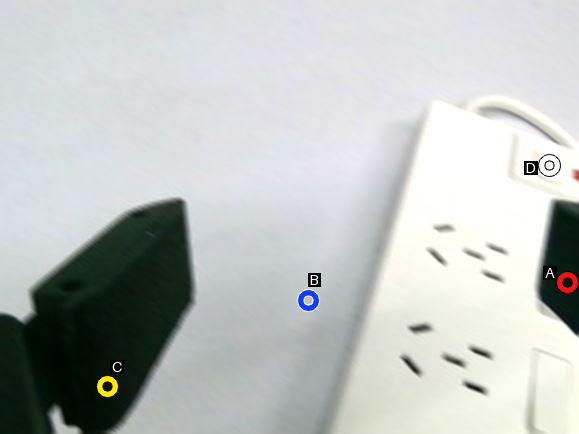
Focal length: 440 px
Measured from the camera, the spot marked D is 19 centimeters away.
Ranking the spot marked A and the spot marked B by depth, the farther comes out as the spot marked B.
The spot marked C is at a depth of 7 centimeters.
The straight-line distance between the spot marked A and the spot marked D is 13 centimeters.
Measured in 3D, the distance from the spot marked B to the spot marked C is 11 centimeters.
